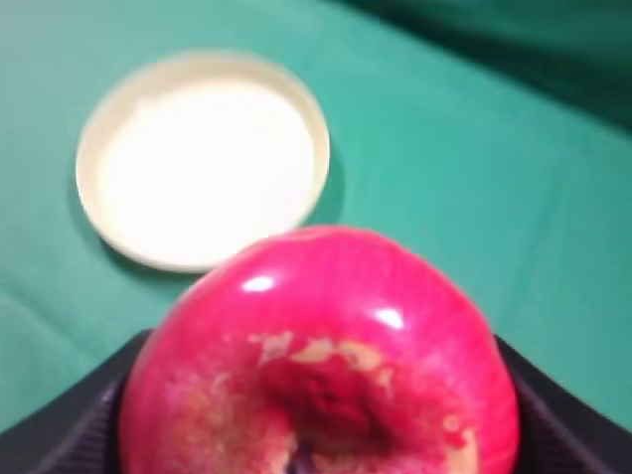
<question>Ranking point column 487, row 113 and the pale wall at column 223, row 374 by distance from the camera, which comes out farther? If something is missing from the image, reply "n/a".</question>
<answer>n/a</answer>
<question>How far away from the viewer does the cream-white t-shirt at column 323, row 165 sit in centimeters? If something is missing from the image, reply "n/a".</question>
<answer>n/a</answer>
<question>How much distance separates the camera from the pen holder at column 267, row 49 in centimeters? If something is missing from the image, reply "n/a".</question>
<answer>n/a</answer>
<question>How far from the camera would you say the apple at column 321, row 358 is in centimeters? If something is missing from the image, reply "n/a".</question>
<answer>about 7.4 cm</answer>
